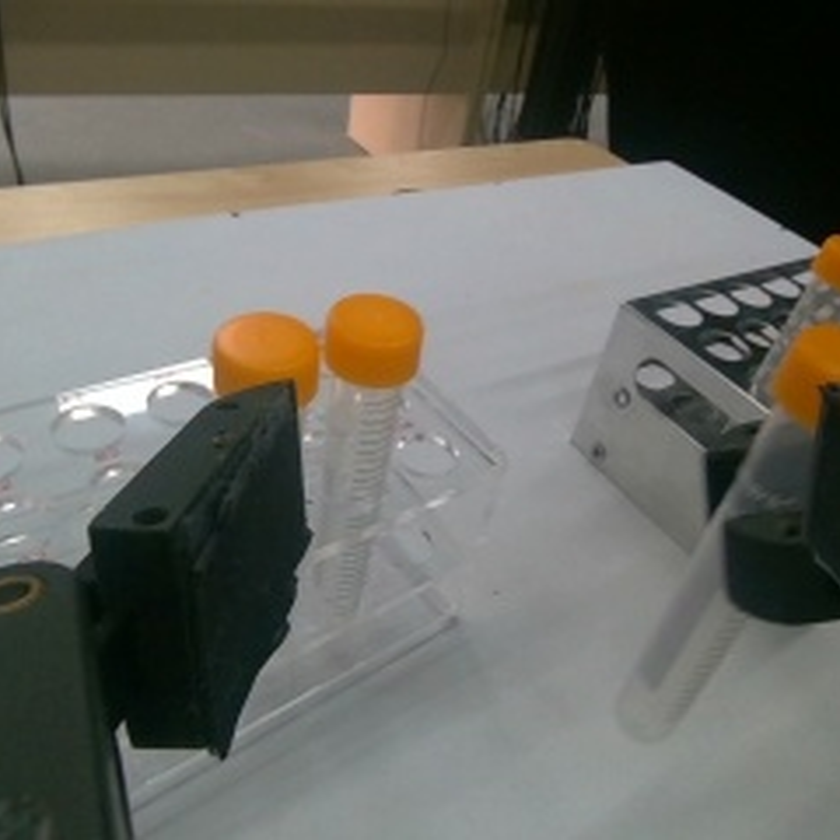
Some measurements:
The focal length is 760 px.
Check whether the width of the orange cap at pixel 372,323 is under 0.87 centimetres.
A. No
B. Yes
A
